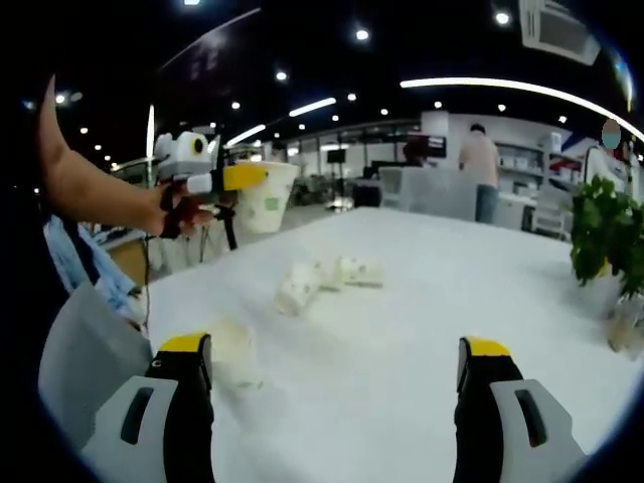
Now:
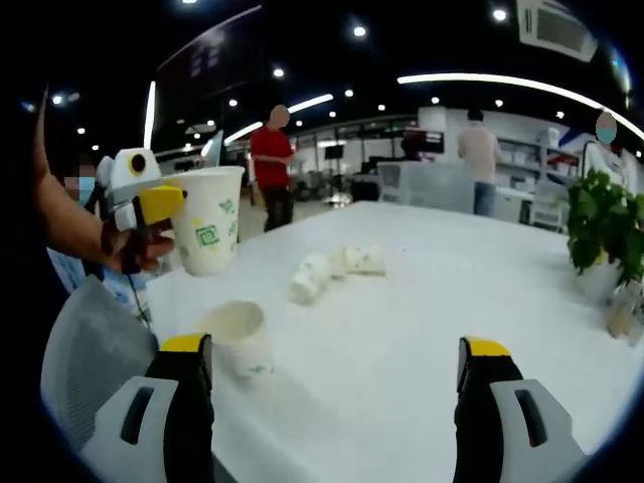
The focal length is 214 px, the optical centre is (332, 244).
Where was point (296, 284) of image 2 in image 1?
[286, 295]
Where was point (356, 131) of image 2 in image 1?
[359, 135]
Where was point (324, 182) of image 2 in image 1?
[326, 186]
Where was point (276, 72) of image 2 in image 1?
[278, 75]
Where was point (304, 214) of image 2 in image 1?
[303, 220]
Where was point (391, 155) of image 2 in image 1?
[394, 160]
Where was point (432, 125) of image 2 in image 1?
[434, 129]
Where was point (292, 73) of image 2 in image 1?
[293, 76]
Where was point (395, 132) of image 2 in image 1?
[398, 136]
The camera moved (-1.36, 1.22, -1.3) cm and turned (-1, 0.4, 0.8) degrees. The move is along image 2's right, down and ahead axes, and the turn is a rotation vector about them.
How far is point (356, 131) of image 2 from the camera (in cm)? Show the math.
Match in image 1: (359, 135)
Lens distortion: too large to triangulate
Estimated depth ≈ 528.2 cm
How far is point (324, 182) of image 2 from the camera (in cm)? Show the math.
Match in image 1: (326, 186)
Lens distortion: small
With the camera's turn undone = (326, 186) rotated by (1, -0.4, -0.8) degrees = (324, 182)
Shift in x = 324 - 324 = 0 px, too small to triangulate
Estimated depth ≈ 579.8 cm
